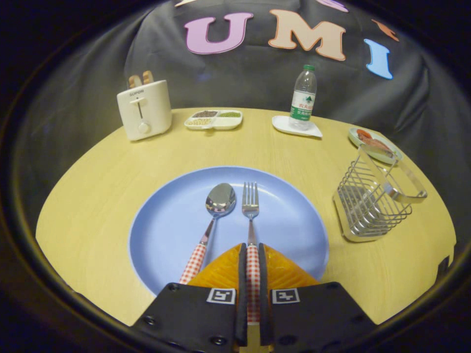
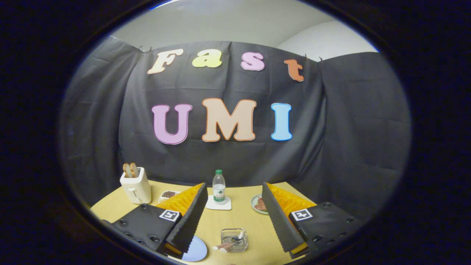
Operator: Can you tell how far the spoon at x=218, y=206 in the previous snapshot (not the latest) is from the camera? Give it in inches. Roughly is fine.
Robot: 7 in
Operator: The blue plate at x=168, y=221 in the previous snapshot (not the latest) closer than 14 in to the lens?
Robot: Yes
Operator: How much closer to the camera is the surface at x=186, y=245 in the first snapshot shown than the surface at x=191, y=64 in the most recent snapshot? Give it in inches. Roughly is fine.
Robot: 23 in
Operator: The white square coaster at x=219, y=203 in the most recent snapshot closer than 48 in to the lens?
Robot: Yes
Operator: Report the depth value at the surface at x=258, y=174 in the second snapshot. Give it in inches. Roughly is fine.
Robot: 31 in
